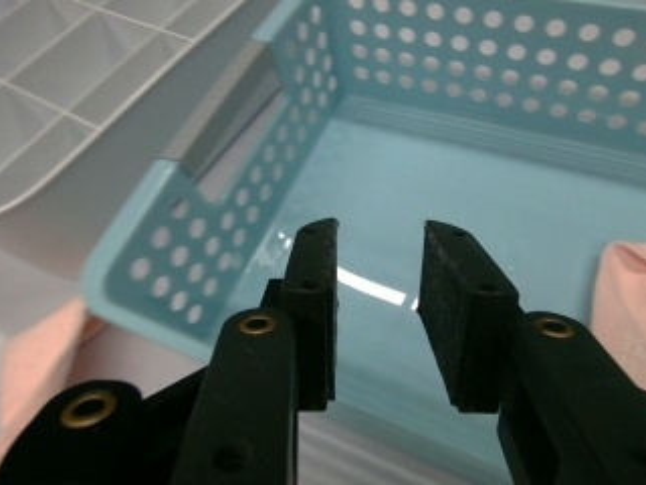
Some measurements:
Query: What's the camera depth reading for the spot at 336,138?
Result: About 28.3 centimetres
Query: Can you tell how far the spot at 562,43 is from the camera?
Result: About 20.9 centimetres
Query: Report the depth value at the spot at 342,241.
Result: About 24.7 centimetres
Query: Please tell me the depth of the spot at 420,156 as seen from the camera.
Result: About 26.5 centimetres
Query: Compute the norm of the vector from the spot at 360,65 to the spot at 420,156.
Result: About 6.9 centimetres
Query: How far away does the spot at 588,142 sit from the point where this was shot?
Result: About 24.3 centimetres
